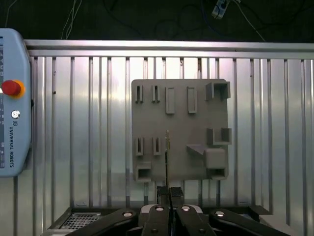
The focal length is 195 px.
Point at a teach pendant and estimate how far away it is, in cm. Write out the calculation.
Location: (12, 118)
Opposite edges: (16, 31), (16, 175)
Apparent size = 175 − 31 = 144 px
Physical size ≈ 28.8 cm
Distance from the camera = focal length × physical size ÷ apparent size = 195 × 28.8 ÷ 144 = 39.0 cm
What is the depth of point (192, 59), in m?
0.431
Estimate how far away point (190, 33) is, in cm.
126.2
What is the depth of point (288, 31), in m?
1.289
